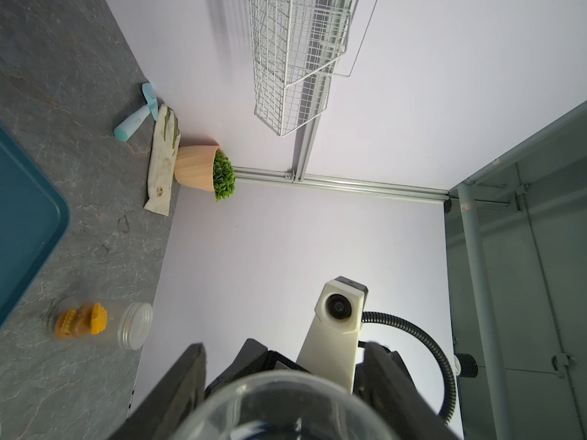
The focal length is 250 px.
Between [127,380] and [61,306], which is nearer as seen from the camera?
[61,306]

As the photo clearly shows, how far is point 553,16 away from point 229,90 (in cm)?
55.5

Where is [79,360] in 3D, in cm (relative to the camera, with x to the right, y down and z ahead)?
(-36.5, 22.4, 39.7)

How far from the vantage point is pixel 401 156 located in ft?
2.397

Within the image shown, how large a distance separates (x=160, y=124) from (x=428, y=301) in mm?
924

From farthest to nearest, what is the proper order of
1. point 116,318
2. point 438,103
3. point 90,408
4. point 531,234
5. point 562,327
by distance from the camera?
point 531,234
point 562,327
point 438,103
point 90,408
point 116,318

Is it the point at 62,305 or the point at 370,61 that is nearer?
the point at 62,305

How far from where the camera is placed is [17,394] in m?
0.295

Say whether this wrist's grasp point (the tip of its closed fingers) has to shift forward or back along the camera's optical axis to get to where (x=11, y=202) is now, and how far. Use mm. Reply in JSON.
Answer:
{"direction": "forward", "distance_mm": 166}

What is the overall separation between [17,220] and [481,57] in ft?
2.384

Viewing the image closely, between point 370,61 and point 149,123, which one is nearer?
point 370,61

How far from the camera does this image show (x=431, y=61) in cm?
45.9

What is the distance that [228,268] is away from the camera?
779mm

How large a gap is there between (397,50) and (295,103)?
223mm

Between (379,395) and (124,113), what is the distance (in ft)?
1.848

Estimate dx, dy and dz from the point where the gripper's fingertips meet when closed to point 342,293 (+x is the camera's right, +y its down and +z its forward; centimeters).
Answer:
(4.2, 0.1, 8.9)

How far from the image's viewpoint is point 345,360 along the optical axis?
0.565 ft

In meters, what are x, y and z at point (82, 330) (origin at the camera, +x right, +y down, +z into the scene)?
(-0.309, 0.151, 0.342)

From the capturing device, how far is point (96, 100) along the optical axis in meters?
0.378

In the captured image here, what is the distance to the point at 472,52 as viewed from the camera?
0.442 meters

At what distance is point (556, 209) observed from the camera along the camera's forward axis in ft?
7.518

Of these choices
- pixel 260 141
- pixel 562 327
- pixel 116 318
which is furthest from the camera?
pixel 562 327

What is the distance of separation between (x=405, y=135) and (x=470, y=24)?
0.861 ft

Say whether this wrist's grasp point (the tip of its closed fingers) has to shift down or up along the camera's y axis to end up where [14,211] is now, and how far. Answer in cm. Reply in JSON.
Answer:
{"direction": "up", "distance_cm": 5.9}

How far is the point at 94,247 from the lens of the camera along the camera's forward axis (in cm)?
40.7

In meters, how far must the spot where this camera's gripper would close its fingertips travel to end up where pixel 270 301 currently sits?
0.705

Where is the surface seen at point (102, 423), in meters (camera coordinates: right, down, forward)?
(-0.389, 0.386, 0.480)
